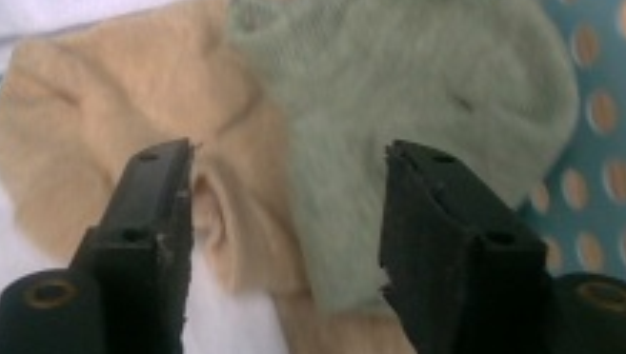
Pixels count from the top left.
The real-world distance between pixel 70,198 and pixel 530,241 is approximately 112 mm.
From pixel 461,341 to pixel 424,289 it is 11 mm.
The camera's distance to pixel 30,204 is greater than its distance to pixel 530,241 by 71 mm.
The distance from the camera to pixel 70,198 comes out to 150 mm.
In this image, the depth of pixel 424,289 is roughly 90 mm.
Measured from the camera, pixel 321,149 is 150 mm away.
Along the camera's viewing axis, pixel 461,341 is 80 mm out.
The distance from the camera to pixel 347,164 comes out to 149 mm.
